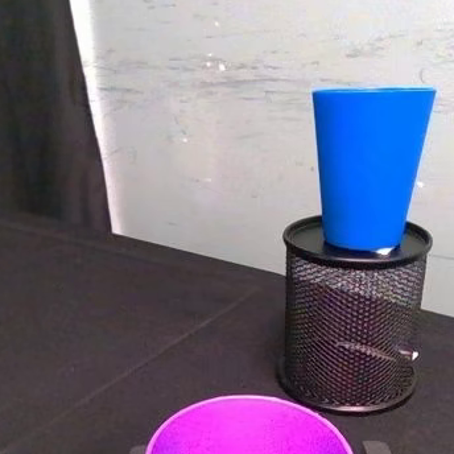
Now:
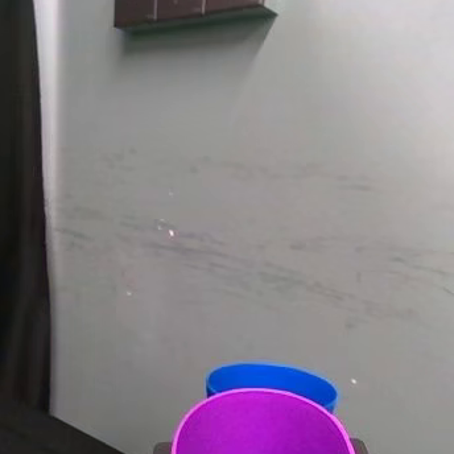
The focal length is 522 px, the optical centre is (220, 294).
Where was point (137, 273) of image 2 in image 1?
[191, 118]
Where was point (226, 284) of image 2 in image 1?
[282, 110]
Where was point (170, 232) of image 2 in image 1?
[220, 67]
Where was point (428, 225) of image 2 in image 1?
out of view
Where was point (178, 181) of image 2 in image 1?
[222, 9]
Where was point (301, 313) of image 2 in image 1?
hidden
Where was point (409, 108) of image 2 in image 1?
out of view
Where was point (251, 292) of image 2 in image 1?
[308, 113]
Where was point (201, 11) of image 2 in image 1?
out of view
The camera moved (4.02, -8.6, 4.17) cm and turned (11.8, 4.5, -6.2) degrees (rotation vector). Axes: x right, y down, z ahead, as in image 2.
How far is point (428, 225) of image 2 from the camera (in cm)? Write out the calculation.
Same point in image 1: out of view, so can't triangulate
Estimated depth ~ 58.1 cm
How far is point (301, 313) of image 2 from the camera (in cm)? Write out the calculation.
Same point in image 1: hidden, so can't triangulate
Estimated depth ~ 69.3 cm
